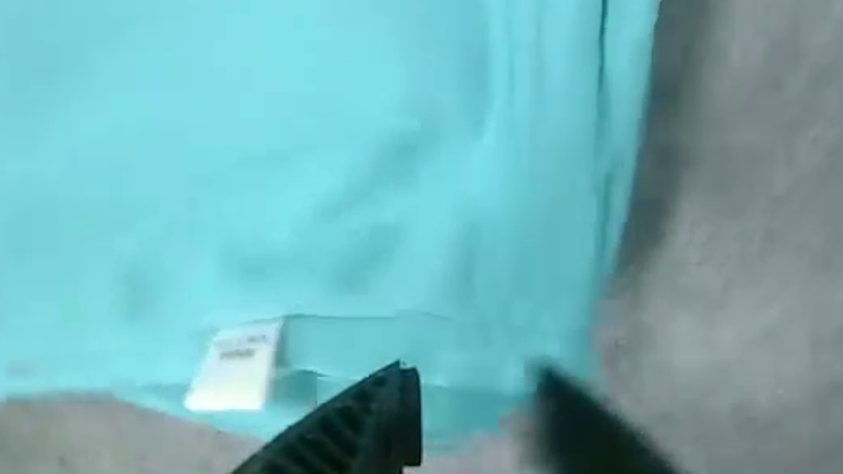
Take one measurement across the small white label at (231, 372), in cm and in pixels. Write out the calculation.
True size ≈ 2.0 cm
Endpoints: (224, 410), (240, 327)
Size in the image = √((240 − 224)² + (410 − 327)²) = 85 px
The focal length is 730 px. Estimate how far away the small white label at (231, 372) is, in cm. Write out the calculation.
Depth = focal length × true size ÷ size in the image = 730 × 2.0 ÷ 85 = 17.2 cm
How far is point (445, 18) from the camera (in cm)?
14.6
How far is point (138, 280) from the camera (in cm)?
17.4
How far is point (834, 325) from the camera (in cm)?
17.4
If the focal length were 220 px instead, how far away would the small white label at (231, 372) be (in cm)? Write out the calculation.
Depth = focal length × true size ÷ size in the image = 220 × 2.0 ÷ 85 = 5.2 cm
